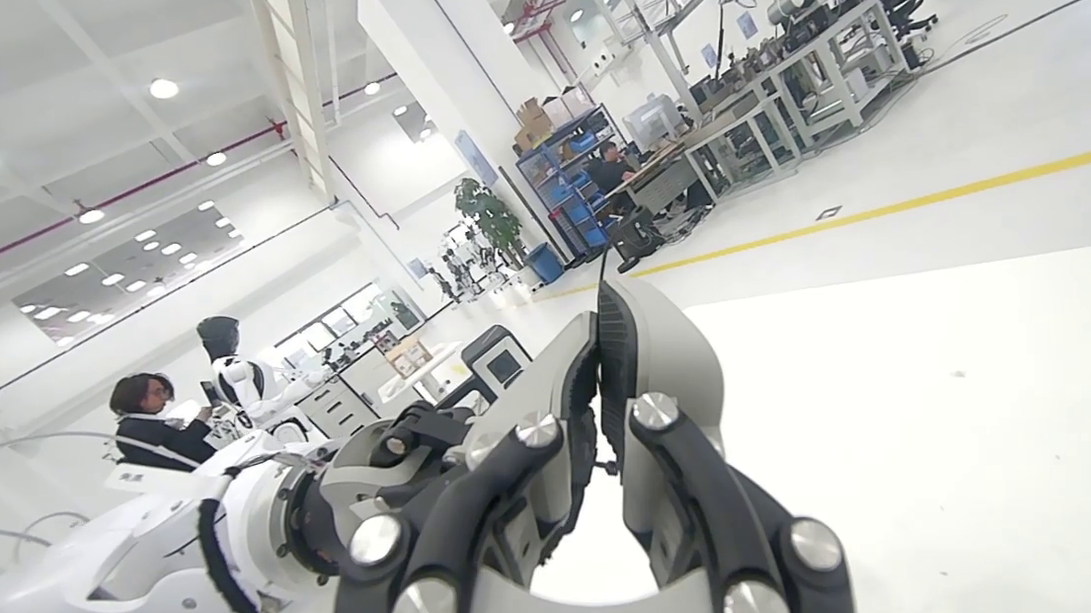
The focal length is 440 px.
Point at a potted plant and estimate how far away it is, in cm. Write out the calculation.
Pixel: (478, 202)
Edge pixels: (459, 183), (525, 254)
Apparent size = sqrt((525 - 459)**2 + (254 - 183)**2) = 97 px
True size ~ 128.0 cm
Depth = focal length * true size / apparent size = 440 * 128.0 / 97 = 580.6 cm
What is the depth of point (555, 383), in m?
0.104
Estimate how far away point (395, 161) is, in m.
6.621
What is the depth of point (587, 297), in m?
4.105
